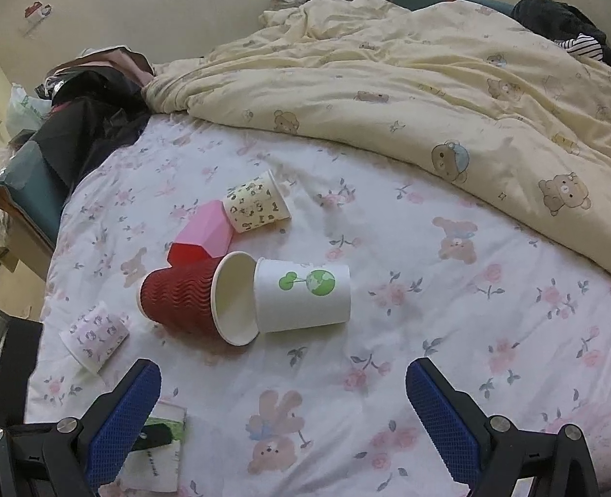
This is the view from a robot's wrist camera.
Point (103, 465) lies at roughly 5.4 centimetres from the camera.
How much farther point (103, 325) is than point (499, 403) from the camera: 8.8 centimetres.
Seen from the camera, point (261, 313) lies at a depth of 24.4 centimetres.
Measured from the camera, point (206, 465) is 20.2 centimetres away.
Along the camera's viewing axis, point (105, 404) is 7.1 centimetres out.
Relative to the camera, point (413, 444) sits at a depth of 18.6 centimetres.
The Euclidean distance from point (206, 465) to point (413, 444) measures 17.8 centimetres.
